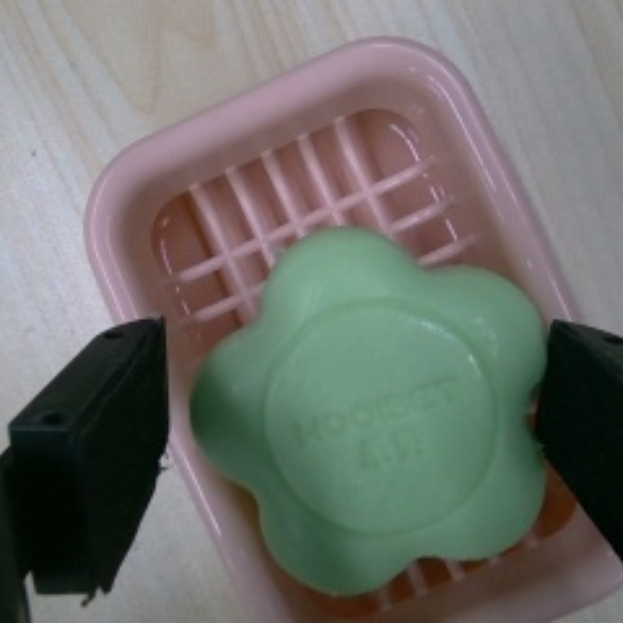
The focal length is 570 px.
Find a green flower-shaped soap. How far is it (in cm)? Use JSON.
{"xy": [362, 395], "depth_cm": 9.3}
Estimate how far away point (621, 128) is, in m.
0.14
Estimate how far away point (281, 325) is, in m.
0.10
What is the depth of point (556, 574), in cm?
11.4
